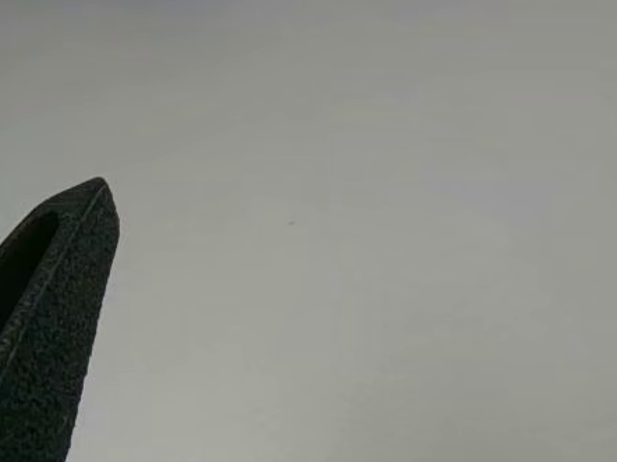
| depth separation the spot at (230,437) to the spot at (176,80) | 158 mm. |
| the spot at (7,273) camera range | 105 mm. |
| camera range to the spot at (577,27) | 403 mm. |
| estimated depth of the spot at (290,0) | 463 mm. |
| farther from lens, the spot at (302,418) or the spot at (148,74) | The spot at (148,74). |
